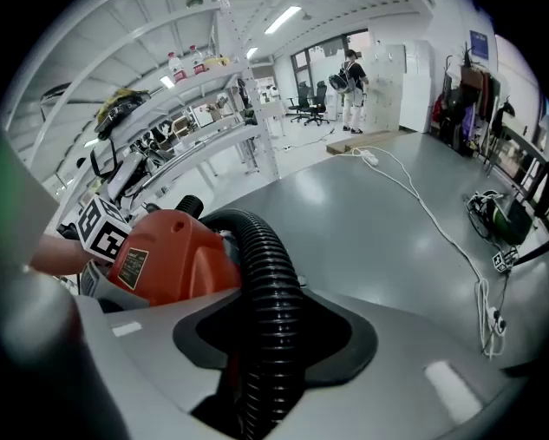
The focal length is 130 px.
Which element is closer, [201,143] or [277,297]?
[277,297]

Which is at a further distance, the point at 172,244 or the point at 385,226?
the point at 385,226

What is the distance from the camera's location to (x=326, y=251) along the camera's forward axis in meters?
0.49

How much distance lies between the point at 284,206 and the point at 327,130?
2903 mm

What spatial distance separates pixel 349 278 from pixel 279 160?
5.946 feet

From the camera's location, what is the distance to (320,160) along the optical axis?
1611mm

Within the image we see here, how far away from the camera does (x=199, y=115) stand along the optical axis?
12.671 feet

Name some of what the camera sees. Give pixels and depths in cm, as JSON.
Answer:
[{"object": "vacuum", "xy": [171, 257], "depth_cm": 8.8}, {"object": "hose", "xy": [271, 283], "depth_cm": 8.2}]

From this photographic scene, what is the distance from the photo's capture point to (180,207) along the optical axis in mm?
234

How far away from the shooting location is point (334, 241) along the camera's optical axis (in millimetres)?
510

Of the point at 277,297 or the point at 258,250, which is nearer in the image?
the point at 277,297

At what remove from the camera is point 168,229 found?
0.344 ft

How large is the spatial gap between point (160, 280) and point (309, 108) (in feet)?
14.32

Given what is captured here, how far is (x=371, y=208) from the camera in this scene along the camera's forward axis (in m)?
0.57

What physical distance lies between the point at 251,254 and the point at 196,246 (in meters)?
0.05

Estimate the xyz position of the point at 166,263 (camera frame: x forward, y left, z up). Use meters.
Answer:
(0.085, 0.088, -0.035)

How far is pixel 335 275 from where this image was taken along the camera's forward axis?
1.384 feet

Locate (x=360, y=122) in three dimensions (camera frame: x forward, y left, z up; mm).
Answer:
(2291, -1966, 2247)
